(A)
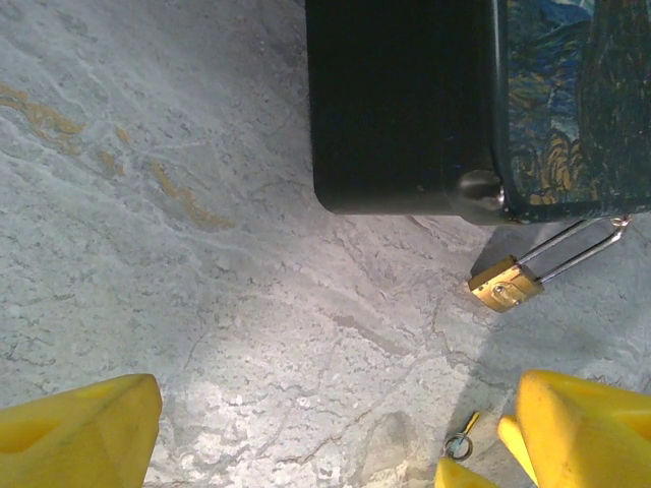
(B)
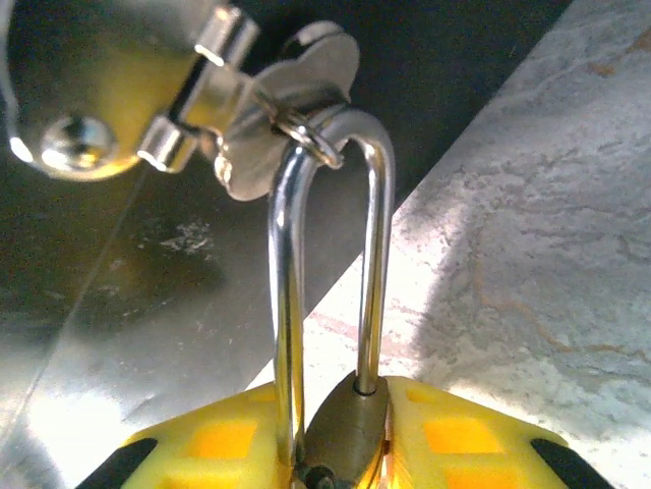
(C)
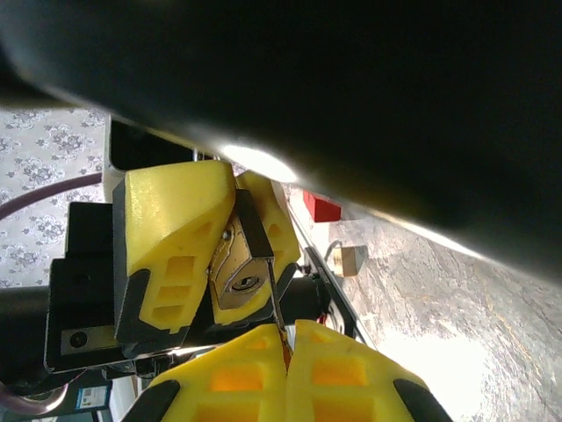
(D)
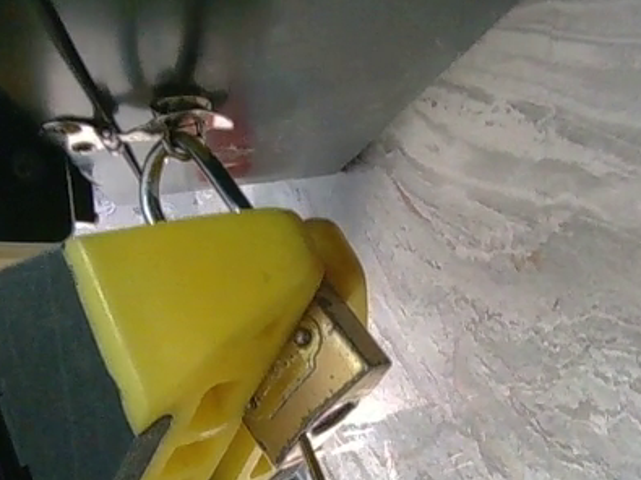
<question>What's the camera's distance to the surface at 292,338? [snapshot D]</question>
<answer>109 millimetres.</answer>
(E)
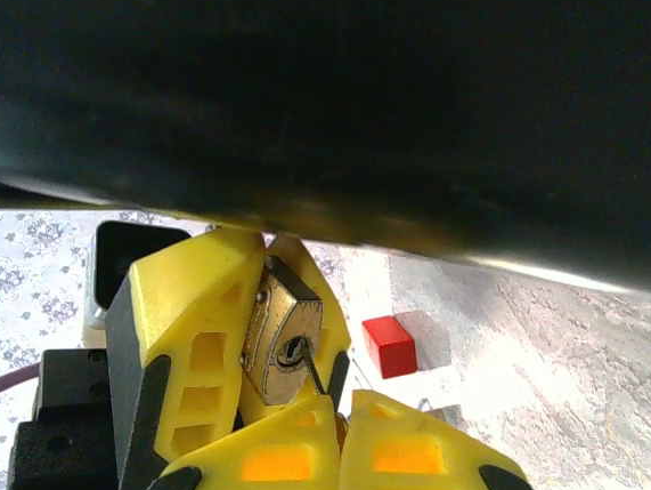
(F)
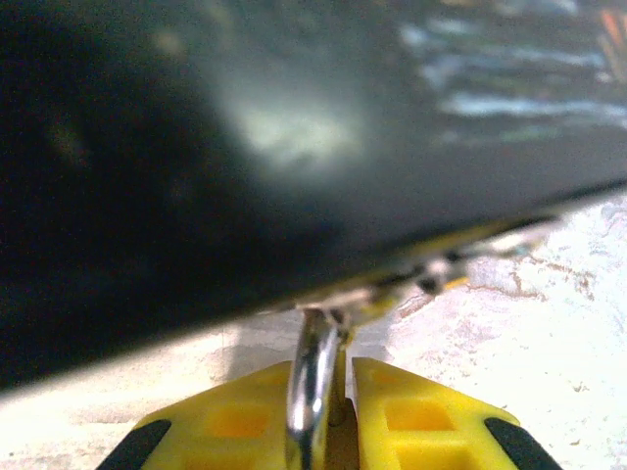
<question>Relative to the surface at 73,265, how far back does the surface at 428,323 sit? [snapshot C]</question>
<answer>78 millimetres.</answer>
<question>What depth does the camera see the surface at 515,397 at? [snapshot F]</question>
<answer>140 millimetres.</answer>
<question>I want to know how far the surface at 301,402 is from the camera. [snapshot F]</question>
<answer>68 millimetres.</answer>
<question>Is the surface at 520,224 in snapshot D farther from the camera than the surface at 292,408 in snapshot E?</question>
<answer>Yes.</answer>
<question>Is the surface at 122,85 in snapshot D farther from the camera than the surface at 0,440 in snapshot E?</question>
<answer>No.</answer>
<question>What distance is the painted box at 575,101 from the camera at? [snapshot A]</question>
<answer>98 millimetres.</answer>
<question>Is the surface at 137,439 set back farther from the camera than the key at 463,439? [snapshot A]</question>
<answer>No.</answer>
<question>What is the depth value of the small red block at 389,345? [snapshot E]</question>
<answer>348 millimetres.</answer>
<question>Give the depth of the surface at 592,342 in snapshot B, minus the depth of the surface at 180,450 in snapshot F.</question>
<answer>22 millimetres.</answer>
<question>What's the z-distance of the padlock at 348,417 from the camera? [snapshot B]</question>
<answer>76 millimetres.</answer>
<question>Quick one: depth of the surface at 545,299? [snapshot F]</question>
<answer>163 millimetres.</answer>
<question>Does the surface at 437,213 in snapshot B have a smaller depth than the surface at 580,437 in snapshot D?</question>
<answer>Yes.</answer>
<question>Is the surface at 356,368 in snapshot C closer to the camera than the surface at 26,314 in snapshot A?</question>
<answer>Yes.</answer>
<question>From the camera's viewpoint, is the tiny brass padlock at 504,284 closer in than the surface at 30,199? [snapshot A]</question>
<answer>No.</answer>
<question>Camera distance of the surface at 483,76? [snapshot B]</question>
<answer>80 millimetres.</answer>
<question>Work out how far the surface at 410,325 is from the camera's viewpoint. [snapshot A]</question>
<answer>190 millimetres.</answer>
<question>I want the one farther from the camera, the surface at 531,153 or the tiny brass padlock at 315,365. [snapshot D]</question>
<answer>The surface at 531,153.</answer>
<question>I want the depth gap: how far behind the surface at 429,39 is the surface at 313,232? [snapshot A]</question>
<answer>65 millimetres.</answer>
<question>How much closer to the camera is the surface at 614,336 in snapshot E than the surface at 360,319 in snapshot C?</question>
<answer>204 millimetres.</answer>
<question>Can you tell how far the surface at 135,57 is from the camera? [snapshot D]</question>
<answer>110 millimetres.</answer>
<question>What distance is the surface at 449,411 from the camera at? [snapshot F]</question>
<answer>66 millimetres.</answer>
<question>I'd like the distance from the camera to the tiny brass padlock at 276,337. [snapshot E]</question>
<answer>102 millimetres.</answer>
